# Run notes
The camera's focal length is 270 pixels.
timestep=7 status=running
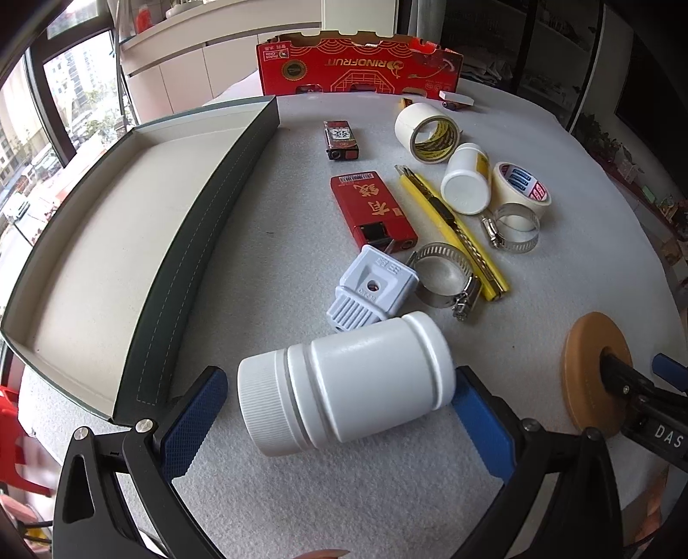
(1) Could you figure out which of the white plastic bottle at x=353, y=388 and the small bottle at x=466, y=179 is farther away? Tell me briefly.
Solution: That's the small bottle.
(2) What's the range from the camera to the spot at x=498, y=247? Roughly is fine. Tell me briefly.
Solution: The spot at x=498, y=247 sits about 150 mm away.
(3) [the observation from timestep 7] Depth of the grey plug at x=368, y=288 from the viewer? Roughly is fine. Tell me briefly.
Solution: I'd estimate 118 mm.
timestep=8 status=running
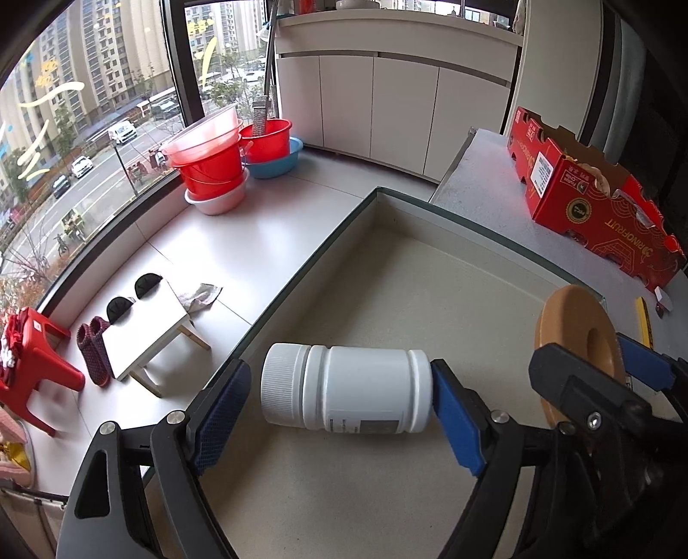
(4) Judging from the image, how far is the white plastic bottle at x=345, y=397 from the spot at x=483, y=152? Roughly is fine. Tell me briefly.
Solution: Just about 409 mm.
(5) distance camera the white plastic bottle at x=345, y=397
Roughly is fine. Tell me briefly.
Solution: Around 94 mm.
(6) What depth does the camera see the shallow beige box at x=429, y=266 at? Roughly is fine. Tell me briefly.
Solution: 180 mm or so.
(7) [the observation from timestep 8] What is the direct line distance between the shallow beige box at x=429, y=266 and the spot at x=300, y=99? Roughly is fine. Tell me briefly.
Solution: About 1389 mm apart.
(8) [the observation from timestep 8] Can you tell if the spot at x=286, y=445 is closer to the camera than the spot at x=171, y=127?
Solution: yes
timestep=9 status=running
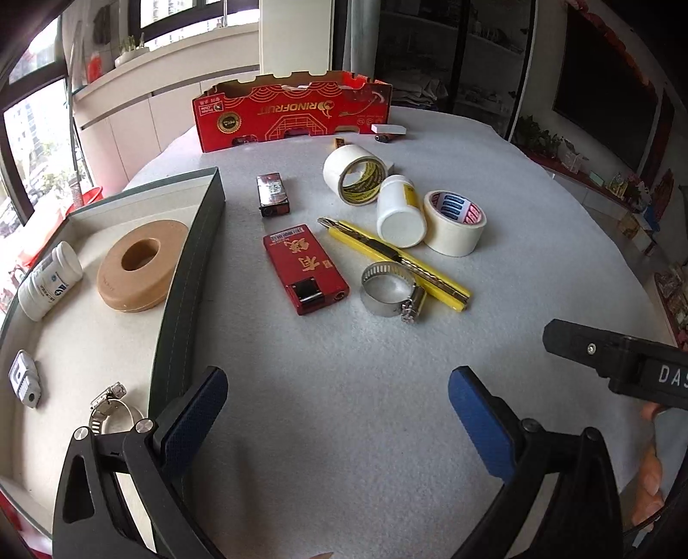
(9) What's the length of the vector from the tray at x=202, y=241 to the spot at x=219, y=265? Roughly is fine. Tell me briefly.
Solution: 21 mm
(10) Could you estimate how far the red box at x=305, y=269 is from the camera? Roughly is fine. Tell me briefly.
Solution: The red box at x=305, y=269 sits about 158 mm away.
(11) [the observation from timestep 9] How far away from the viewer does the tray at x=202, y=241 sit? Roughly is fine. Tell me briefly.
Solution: 158 mm.
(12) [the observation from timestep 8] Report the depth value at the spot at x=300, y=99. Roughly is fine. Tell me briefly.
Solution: It's about 1106 mm away.
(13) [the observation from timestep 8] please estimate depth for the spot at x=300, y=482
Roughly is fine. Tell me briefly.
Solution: That's 102 mm.
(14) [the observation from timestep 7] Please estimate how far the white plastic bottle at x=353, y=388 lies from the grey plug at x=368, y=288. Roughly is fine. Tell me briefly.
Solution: I'd say 53 mm.
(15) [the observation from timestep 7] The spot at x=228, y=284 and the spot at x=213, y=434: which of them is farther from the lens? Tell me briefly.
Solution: My answer is the spot at x=228, y=284.
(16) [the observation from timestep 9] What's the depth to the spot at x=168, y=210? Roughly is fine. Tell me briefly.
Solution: Estimated at 210 mm.
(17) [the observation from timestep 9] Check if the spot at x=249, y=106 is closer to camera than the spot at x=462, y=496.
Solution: no
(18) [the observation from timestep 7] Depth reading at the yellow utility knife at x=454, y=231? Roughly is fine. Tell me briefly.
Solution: Maybe 150 mm.
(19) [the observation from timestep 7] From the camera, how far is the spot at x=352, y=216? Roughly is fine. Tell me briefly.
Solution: 146 mm or so.
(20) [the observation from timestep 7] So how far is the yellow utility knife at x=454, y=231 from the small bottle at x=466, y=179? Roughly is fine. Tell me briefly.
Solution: I get 35 mm.
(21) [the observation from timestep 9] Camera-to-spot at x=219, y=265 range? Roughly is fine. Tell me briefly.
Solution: Its depth is about 171 mm.
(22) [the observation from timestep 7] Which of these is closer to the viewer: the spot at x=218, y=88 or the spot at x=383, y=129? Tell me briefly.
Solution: The spot at x=383, y=129.
